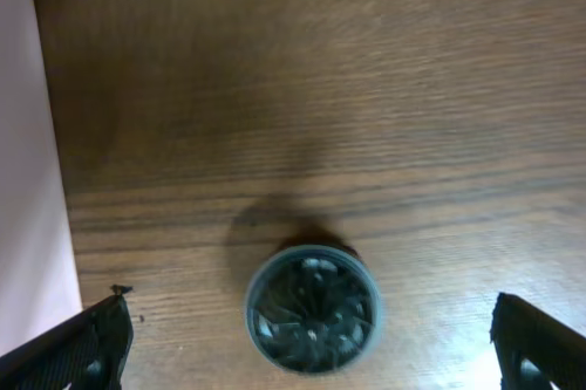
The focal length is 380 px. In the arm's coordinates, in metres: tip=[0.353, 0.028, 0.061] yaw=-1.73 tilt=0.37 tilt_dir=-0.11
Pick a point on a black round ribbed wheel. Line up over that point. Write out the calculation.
Black round ribbed wheel: pixel (312, 298)
Spot straight below the gripper: (305, 263)
Gap right in the picture ≈ 0.002 m
Gap up in the picture ≈ -0.013 m
Picture right, in the arm's axes = (cos(yaw), sin(yaw)) = (cos(-1.73), sin(-1.73)) = (-0.159, -0.987)
Picture up, in the arm's axes = (-sin(yaw), cos(yaw)) = (0.987, -0.159)
Move = gap right × picture right + gap up × picture up = 0.002 × (-0.159, -0.987) + (-0.013) × (0.987, -0.159) = (-0.013, 0.000) m
Target = tip + move = (0.353, 0.028) + (-0.013, 0.000) = (0.340, 0.028) m
Distance to move = √((-0.013)² + 0.000²) = 0.013 m
Lined up already (within 0.02 m)? 0.013 < 0.02, so yes
